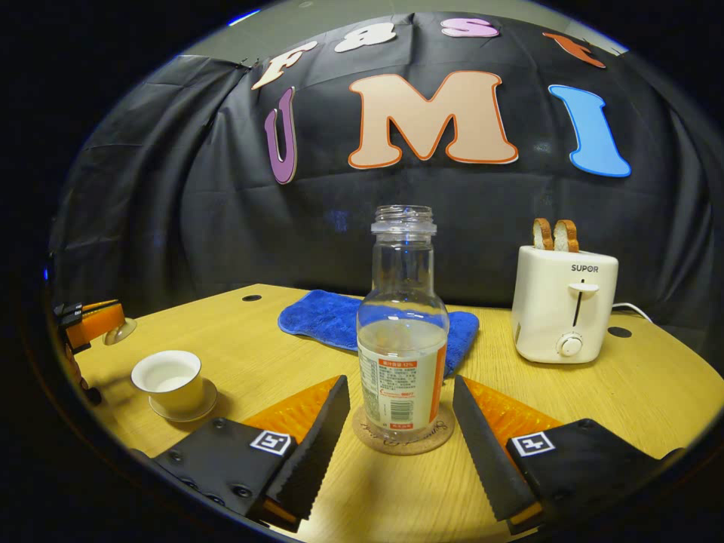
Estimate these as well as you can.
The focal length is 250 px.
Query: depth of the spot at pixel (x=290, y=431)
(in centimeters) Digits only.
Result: 8.1
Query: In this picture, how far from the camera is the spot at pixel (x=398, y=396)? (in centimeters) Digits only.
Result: 13.4
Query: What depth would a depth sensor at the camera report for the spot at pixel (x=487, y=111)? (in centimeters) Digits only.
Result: 36.2
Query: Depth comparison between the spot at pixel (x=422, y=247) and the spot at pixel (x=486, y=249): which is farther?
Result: spot at pixel (x=486, y=249)
